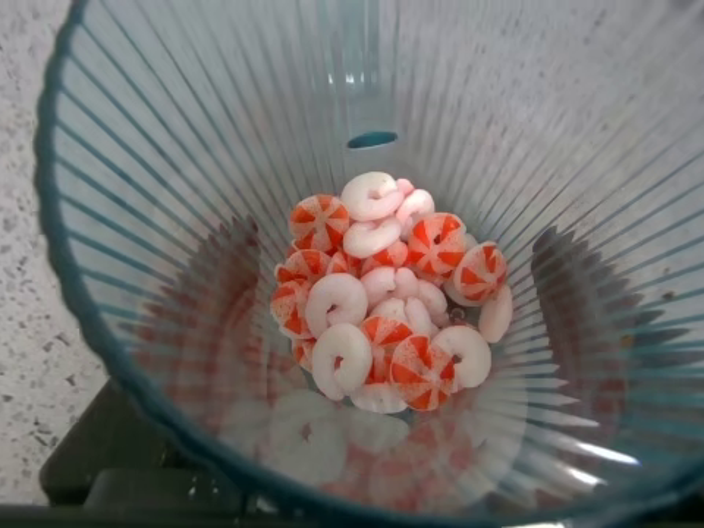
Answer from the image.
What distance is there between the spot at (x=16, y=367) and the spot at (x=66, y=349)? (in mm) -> 18 millimetres or so.
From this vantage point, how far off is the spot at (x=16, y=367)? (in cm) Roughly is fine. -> Its depth is about 16 centimetres.
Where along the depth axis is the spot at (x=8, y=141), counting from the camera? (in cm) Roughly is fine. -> Around 18 centimetres.
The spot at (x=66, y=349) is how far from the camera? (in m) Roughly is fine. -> Around 0.16 metres.
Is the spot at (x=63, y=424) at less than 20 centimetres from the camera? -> yes
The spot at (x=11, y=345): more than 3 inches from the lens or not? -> yes
